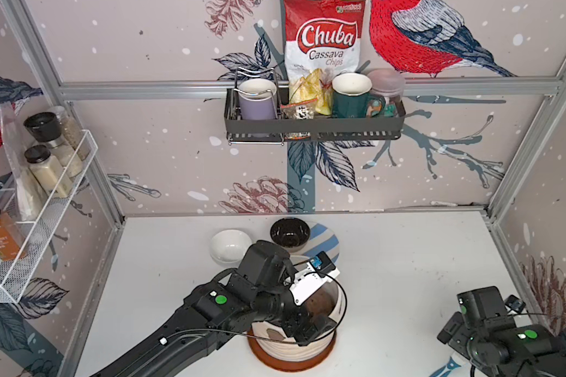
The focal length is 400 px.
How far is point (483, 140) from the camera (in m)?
1.128
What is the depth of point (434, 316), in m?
1.003
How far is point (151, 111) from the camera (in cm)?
103.7
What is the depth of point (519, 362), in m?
0.539
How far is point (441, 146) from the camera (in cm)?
114.7
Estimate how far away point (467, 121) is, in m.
1.069
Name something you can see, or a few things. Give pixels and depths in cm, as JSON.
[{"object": "green mug", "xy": [350, 96], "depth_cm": 81.1}, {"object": "lilac mug", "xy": [258, 98], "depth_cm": 81.4}]
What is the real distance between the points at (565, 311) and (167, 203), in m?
1.136
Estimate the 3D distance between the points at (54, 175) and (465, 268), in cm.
103.0
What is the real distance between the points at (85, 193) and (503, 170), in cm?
122.3
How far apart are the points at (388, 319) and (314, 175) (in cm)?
48.6
